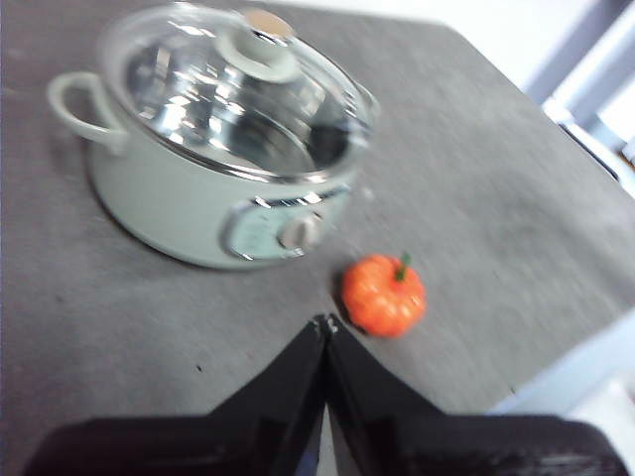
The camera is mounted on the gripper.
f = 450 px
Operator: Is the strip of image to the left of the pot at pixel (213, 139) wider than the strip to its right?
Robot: no
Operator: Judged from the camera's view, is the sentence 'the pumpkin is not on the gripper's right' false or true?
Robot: false
